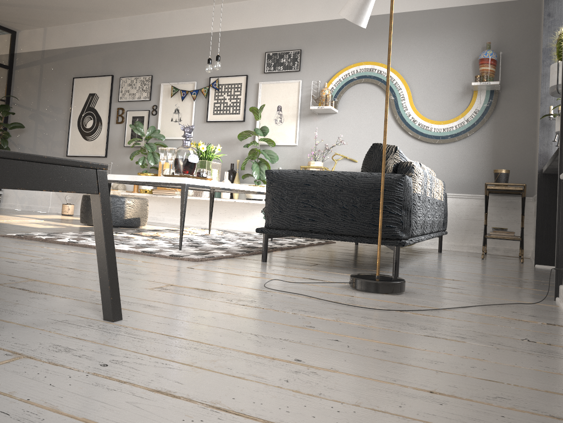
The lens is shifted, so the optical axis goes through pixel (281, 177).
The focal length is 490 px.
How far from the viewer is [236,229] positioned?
20.3 feet

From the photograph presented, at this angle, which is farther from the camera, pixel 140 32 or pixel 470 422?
pixel 140 32

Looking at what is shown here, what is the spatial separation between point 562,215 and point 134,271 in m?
2.06

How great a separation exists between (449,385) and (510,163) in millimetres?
4382

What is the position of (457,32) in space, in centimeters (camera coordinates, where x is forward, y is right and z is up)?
(525, 190, 157)

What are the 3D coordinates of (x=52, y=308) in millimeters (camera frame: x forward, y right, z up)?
(1523, -717, -408)

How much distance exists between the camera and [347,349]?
129 cm

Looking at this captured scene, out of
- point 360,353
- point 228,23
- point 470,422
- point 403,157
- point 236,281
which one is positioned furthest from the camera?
point 228,23

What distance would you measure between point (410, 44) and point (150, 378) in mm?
5145

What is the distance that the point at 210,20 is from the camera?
662 centimetres

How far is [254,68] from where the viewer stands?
20.6 feet

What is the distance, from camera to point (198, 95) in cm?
661

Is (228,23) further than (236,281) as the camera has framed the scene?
Yes

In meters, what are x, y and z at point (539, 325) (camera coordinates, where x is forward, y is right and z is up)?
(1.74, 0.92, -0.52)

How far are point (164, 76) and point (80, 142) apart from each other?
176 centimetres

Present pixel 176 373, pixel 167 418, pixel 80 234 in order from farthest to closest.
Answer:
pixel 80 234 > pixel 176 373 > pixel 167 418

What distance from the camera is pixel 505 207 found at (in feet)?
16.2

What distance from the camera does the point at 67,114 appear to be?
25.0ft

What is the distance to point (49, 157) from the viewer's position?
1.26 m

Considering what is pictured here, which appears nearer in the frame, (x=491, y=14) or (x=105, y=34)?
(x=491, y=14)

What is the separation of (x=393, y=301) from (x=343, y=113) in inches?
155

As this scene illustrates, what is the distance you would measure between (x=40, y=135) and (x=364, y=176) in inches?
264

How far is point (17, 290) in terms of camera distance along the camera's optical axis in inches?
69.3
